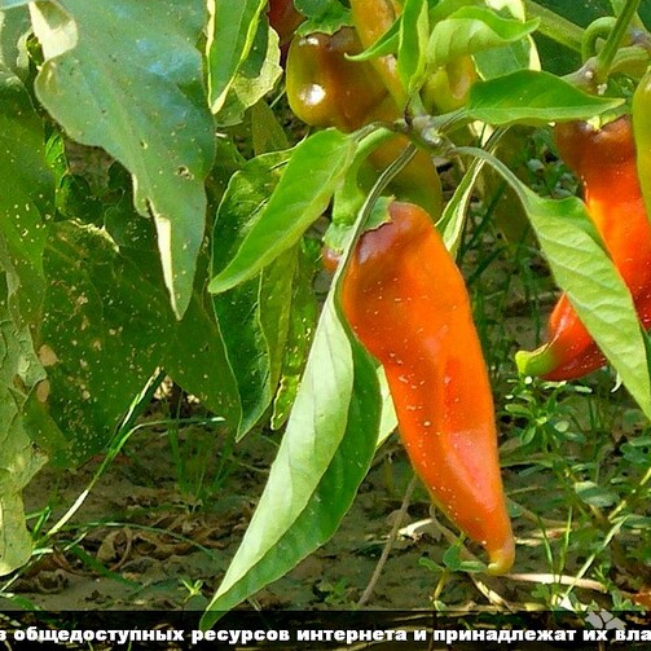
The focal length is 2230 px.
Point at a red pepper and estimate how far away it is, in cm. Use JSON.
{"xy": [430, 369], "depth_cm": 78.0}
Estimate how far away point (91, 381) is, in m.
1.031
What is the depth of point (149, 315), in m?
1.017
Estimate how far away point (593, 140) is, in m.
0.831
